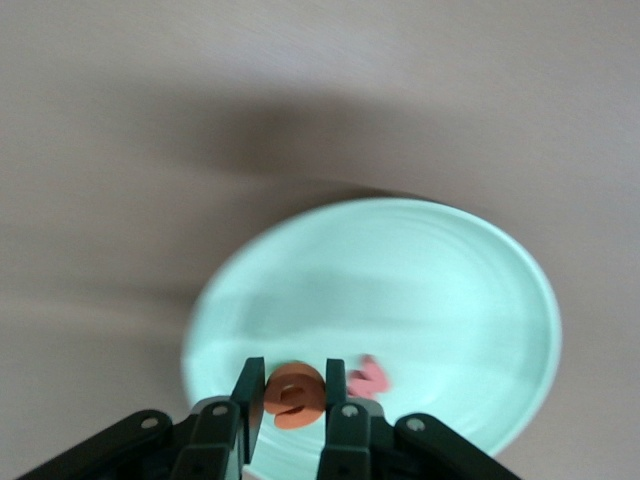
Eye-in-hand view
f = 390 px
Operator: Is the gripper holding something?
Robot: Yes, there is an object between its jaws.
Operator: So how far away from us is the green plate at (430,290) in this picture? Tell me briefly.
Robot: 21.4cm, roughly.
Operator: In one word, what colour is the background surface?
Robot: Grey
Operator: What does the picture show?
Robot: A black gripper holds a brown-orange rounded piece over a pale turquoise plate, with a small pink piece nearby.
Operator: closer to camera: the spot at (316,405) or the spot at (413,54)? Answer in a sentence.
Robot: That's the spot at (316,405).
